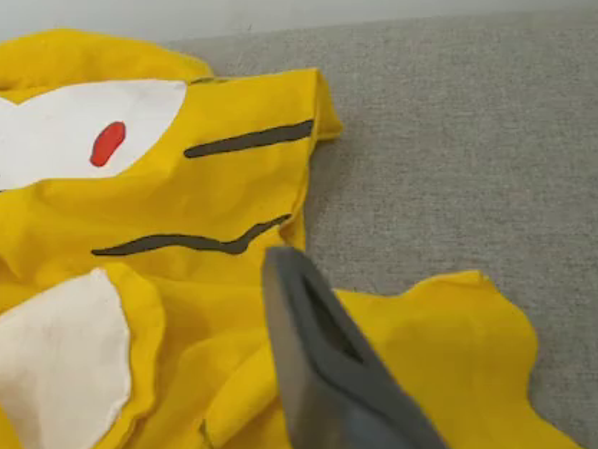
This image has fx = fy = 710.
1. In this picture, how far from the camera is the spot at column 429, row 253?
25.7 cm.
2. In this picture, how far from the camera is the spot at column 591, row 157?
28.9 cm.
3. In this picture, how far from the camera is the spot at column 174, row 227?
24.5 cm.
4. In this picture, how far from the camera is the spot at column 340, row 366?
9.3 cm.
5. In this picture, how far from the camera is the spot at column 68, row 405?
20.2 cm.
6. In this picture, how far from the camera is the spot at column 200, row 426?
19.1 cm.
